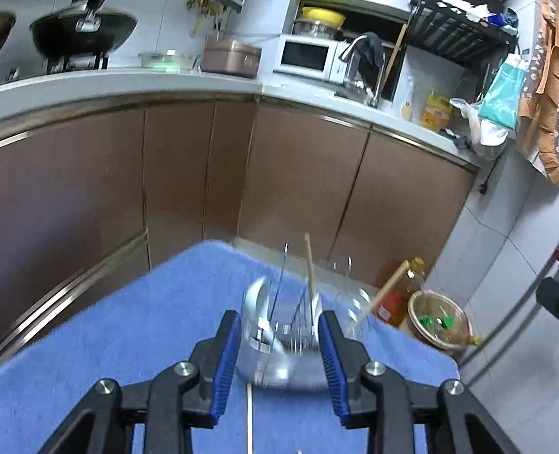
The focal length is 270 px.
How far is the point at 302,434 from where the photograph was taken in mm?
254

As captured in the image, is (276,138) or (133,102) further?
(276,138)

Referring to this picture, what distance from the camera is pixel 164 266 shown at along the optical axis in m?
0.469

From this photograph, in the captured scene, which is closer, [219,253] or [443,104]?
[219,253]

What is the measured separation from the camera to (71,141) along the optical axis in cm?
33.2

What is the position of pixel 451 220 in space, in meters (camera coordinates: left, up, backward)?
(-0.678, 0.038, -0.916)

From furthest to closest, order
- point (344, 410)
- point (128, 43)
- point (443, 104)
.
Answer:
point (443, 104) > point (128, 43) > point (344, 410)

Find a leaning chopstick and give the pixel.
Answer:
(378, 298)

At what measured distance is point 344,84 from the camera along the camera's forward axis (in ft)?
4.196

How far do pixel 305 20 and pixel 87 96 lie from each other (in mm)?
1423

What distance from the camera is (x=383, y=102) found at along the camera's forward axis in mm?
1293

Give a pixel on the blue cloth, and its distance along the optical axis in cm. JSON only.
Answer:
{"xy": [142, 347], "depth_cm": 31.2}

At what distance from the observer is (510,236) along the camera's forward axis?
0.675 meters

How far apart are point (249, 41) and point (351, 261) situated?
1.384m

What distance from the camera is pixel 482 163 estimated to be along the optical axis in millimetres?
761

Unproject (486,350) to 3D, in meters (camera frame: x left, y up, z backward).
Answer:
(-0.623, -0.354, -0.568)

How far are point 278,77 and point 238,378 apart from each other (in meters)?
1.538

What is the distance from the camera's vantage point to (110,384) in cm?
6.3

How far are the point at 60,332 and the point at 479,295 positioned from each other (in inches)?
46.25

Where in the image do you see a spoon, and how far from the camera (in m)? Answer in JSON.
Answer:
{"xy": [257, 302], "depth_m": 0.261}
